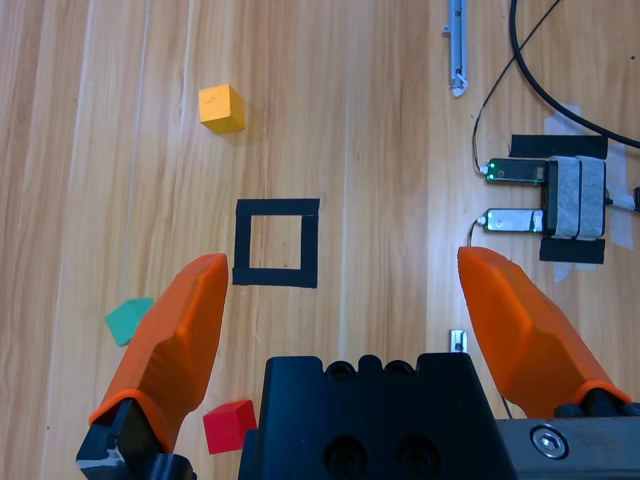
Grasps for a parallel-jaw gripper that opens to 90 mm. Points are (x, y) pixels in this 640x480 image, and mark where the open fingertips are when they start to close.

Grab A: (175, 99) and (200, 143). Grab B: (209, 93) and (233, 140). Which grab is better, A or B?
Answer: B

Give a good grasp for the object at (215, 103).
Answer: [[196, 128], [258, 111]]

